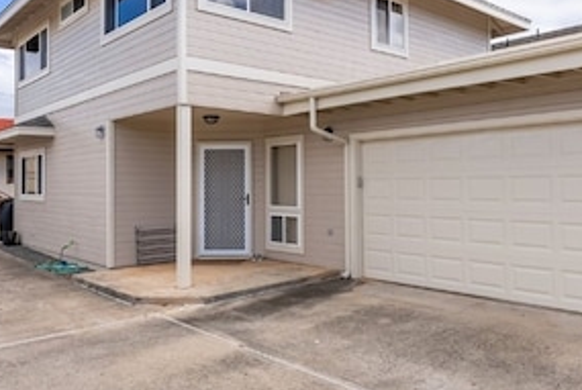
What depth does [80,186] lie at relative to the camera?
34.4ft

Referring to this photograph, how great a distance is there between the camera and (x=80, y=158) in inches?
414

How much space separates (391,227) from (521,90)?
2759mm

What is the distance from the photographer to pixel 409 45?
10.6 m

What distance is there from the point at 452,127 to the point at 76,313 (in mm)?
5366

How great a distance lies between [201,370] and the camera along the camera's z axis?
15.0 feet

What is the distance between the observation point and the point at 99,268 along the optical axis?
9501 millimetres

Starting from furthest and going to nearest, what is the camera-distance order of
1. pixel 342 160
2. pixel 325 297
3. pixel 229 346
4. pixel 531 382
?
pixel 342 160 > pixel 325 297 > pixel 229 346 > pixel 531 382

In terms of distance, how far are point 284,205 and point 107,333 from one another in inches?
174

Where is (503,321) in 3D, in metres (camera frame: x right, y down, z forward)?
(2.38, 1.40, 5.73)

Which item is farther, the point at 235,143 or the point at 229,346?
the point at 235,143

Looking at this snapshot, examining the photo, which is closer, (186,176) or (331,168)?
(186,176)

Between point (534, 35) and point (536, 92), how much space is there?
1003 centimetres

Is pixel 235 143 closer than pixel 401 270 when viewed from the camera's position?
No

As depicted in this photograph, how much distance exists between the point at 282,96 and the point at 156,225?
352cm

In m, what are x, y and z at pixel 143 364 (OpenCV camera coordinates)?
(-1.28, 1.49, 4.78)

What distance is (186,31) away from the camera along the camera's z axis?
7405mm

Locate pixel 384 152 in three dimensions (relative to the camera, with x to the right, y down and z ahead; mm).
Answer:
(1475, -667, 8072)

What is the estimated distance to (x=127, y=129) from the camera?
9.57m

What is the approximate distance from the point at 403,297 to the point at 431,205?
137 cm

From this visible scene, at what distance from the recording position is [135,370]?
463cm

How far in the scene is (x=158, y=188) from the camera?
9.95 metres

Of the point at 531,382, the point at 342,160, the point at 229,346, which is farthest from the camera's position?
the point at 342,160
